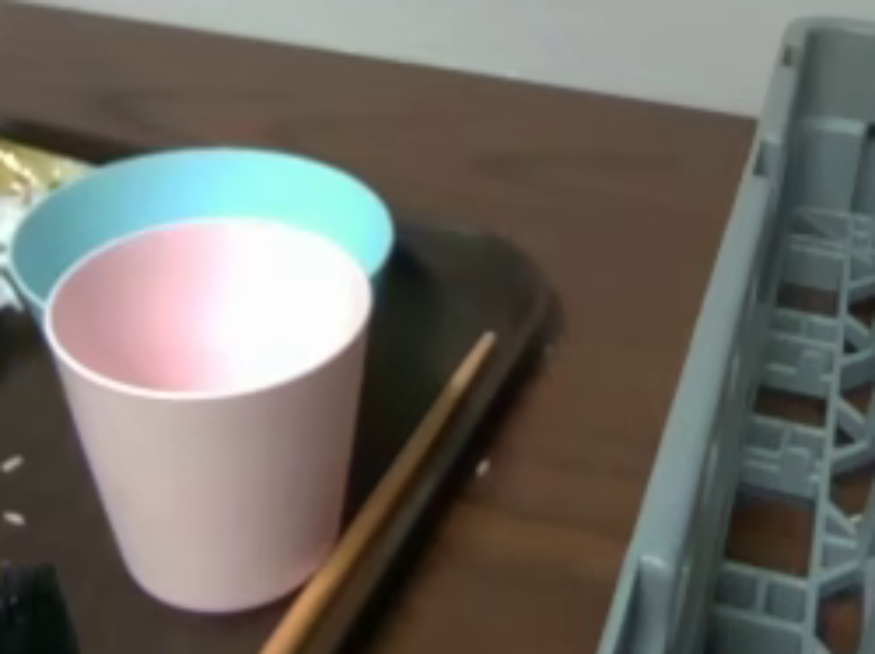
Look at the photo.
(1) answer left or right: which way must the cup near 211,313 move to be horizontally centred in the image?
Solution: right
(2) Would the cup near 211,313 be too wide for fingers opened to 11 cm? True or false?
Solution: false
